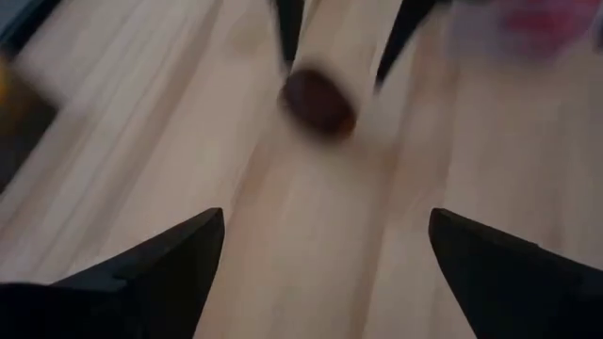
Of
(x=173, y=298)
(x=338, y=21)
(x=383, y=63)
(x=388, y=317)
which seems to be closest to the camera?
(x=173, y=298)

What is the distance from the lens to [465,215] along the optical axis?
0.273 meters

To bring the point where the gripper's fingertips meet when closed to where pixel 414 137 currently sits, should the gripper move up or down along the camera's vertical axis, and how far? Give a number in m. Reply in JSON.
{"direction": "up", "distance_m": 0.055}

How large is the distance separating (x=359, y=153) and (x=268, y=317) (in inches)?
6.88

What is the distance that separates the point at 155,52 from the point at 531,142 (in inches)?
17.61

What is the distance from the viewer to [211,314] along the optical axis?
0.264 m

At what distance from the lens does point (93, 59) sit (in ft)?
1.330

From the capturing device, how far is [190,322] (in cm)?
8.3

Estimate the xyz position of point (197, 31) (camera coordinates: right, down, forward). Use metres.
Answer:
(-0.142, -0.188, 0.403)

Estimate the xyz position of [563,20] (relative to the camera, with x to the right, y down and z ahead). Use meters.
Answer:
(0.244, -0.143, 0.284)

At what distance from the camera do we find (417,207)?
0.280 m

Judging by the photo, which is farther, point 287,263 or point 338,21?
point 338,21

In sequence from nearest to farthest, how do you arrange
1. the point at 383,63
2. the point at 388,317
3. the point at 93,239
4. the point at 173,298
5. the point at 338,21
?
the point at 173,298, the point at 383,63, the point at 388,317, the point at 93,239, the point at 338,21

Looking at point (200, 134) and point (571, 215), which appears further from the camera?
point (200, 134)

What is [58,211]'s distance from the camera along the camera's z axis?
32.0cm

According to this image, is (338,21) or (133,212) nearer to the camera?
(133,212)

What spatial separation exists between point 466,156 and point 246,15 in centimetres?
32.4

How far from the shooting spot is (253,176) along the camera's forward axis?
0.311 meters

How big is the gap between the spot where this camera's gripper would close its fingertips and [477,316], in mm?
50

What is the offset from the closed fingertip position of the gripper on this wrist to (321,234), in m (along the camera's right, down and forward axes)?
(0.006, 0.038, 0.171)

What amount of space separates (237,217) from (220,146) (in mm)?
84

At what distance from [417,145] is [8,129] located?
0.429 metres

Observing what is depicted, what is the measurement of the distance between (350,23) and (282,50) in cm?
18.0

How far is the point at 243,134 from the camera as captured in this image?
1.089 ft

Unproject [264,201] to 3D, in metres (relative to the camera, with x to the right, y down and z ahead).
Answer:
(-0.039, 0.029, 0.299)

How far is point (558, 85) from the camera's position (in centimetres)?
31.5

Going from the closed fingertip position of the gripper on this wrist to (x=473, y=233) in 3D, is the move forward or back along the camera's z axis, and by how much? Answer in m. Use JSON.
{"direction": "back", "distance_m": 0.025}
